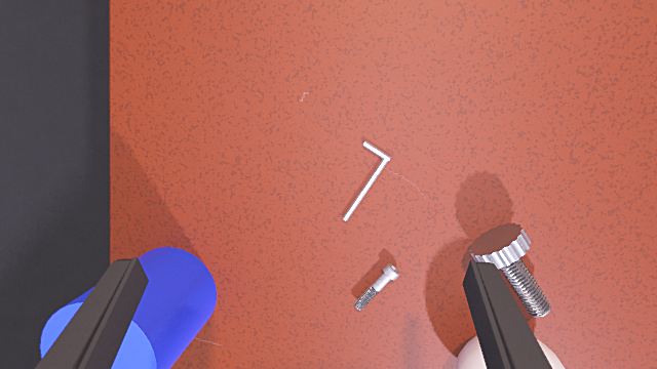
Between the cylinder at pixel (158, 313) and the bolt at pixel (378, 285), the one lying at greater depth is the bolt.
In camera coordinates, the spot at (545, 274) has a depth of 22 cm.
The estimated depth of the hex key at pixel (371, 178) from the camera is 22 cm.
